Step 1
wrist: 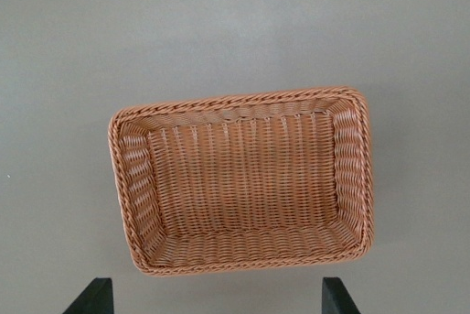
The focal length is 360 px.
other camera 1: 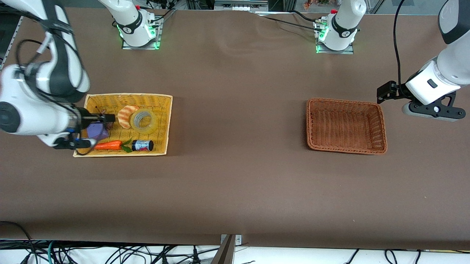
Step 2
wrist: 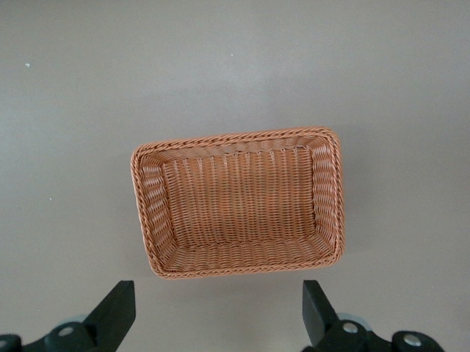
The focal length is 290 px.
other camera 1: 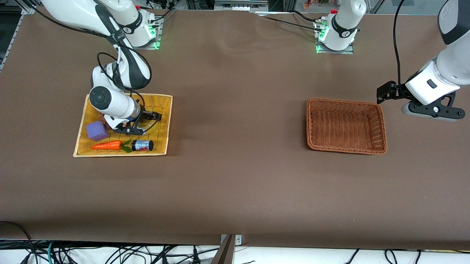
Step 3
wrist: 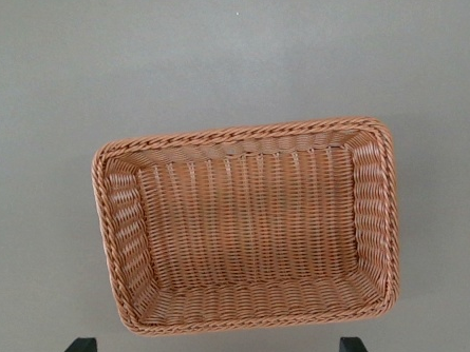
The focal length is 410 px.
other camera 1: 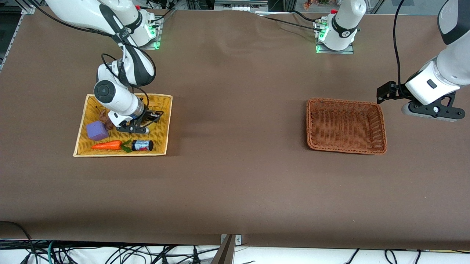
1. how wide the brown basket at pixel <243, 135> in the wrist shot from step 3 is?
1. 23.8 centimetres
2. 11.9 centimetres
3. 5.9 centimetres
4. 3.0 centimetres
1
